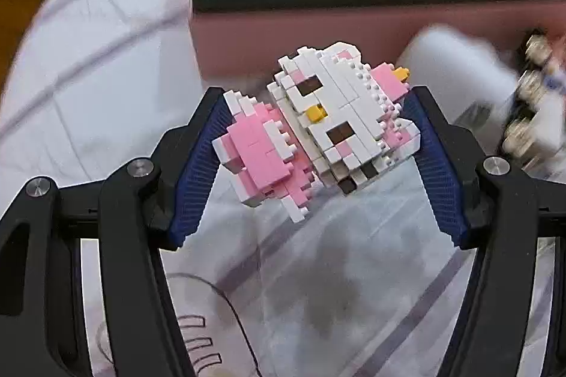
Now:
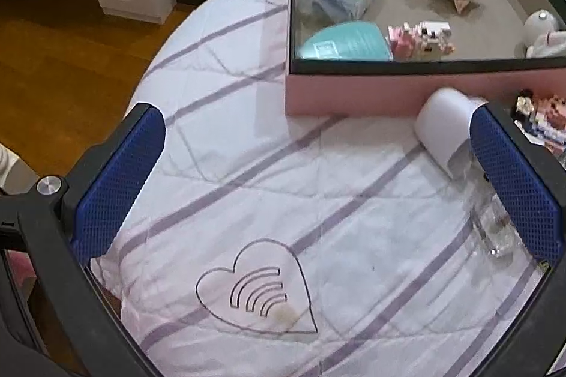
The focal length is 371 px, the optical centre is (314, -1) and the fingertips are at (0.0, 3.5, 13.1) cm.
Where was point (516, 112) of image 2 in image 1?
[527, 58]
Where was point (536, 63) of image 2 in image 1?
out of view
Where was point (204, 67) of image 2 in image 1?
[95, 14]
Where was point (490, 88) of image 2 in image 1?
[491, 26]
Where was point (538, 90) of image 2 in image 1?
[549, 29]
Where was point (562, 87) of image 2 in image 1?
out of view
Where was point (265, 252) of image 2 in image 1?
[181, 293]
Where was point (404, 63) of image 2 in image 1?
out of view
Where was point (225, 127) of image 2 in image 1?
[117, 99]
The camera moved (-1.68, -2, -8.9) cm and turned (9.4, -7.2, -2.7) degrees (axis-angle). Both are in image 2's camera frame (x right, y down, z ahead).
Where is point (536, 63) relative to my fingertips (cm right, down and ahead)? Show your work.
Match in image 1: out of view, so can't triangulate
Depth ≈ 25.2 cm
Right of the camera ≈ 17.6 cm
Down from the camera ≈ 5.1 cm
Offset = (right, down, depth) - fingertips = (17.6, 5.1, 25.2) - (0.0, 3.5, 13.1) = (17.6, 1.6, 12.1) cm
Between the fingers? no
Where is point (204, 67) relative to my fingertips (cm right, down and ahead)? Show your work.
Match in image 1: (95, 14)
Lens distortion: too large to triangulate
Depth ≈ 29.6 cm
Right of the camera ≈ -9.1 cm
Down from the camera ≈ 5.7 cm
Offset = (right, down, depth) - fingertips = (-9.1, 5.7, 29.6) - (0.0, 3.5, 13.1) = (-9.1, 2.2, 16.5) cm
Between the fingers? no
